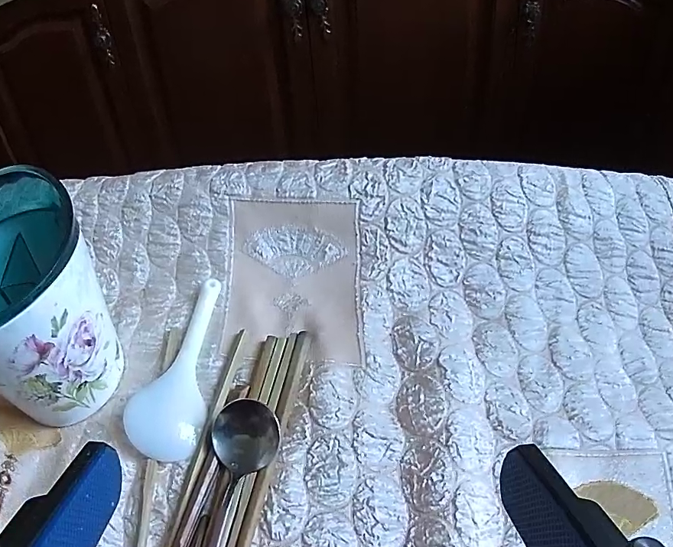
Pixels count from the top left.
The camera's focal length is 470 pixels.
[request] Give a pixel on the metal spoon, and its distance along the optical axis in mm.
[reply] (244, 441), 246 mm
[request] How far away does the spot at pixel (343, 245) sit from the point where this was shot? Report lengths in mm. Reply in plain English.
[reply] The distance from the camera to the spot at pixel (343, 245) is 357 mm.
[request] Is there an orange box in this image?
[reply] No.
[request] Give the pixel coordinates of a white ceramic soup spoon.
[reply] (172, 385)
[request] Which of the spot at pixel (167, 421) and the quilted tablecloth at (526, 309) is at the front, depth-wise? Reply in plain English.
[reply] Of the spot at pixel (167, 421) and the quilted tablecloth at (526, 309), the lower depth value goes to the spot at pixel (167, 421).
